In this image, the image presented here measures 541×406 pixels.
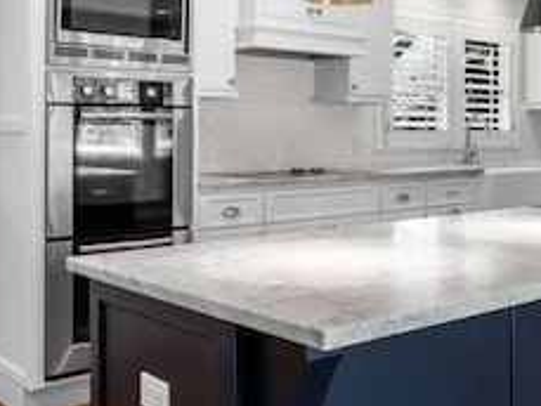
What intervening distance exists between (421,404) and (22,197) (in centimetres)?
239

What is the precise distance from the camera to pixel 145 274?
189 cm

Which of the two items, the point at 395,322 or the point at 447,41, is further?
the point at 447,41

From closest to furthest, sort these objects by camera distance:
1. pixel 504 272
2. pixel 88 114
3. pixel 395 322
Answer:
1. pixel 395 322
2. pixel 504 272
3. pixel 88 114

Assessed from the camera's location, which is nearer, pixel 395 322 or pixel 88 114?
pixel 395 322

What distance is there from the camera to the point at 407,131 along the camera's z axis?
5.90m

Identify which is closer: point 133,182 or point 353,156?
point 133,182

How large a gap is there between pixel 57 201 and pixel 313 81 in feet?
6.84

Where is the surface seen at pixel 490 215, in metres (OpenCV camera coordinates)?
(0.75, 0.05, 2.90)

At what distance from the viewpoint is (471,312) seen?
157cm

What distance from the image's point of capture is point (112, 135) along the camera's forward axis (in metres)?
3.90

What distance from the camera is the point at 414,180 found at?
200 inches

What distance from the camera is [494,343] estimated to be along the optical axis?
2082 mm

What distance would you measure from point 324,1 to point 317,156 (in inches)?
125

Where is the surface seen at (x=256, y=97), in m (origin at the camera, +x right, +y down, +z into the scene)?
(-0.08, -0.62, 5.13)

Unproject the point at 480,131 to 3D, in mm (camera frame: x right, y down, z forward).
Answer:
(1578, -537, 6324)

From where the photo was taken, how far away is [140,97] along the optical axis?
3.97 meters

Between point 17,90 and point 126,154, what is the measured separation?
0.52 metres

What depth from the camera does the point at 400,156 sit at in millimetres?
5905

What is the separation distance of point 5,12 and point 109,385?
7.59 feet

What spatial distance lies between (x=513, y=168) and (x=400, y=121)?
847 millimetres

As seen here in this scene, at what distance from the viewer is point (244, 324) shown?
1.55 metres

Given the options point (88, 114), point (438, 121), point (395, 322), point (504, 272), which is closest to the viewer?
point (395, 322)
